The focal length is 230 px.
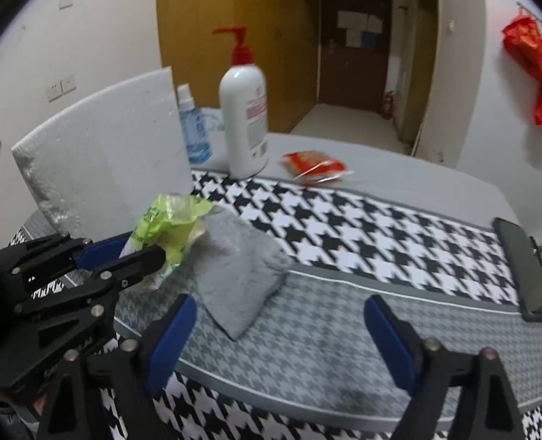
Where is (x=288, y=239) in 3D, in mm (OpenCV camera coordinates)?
(17, 19, 222)

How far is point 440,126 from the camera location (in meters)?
1.137

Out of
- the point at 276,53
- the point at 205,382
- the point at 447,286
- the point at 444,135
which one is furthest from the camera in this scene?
the point at 276,53

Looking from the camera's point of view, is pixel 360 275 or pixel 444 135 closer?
pixel 360 275

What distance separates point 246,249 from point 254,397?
0.414 feet

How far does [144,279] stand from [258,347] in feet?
0.309

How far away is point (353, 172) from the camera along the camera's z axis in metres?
0.309

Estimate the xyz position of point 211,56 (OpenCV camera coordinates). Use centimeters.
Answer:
(-36.3, -98.2, 109.9)

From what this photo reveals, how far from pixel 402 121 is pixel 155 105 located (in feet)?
9.336

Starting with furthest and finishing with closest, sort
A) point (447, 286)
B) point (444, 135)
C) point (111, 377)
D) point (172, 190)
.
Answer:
1. point (444, 135)
2. point (172, 190)
3. point (447, 286)
4. point (111, 377)

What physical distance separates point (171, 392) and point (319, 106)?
146.83 inches

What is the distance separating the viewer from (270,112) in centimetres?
174.6

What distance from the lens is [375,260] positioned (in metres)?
0.196

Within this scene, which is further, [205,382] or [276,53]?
[276,53]

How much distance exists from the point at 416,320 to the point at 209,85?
1521mm

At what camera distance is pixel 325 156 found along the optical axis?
0.963 ft

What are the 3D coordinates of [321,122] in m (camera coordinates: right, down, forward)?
(0.618, -1.221, 2.661)

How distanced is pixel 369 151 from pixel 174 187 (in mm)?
313

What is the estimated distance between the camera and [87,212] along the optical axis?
0.147m

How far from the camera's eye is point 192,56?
3.686 ft

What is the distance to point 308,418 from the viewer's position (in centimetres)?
10.5

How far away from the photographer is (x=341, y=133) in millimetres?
2377

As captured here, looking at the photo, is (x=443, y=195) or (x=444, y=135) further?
(x=444, y=135)
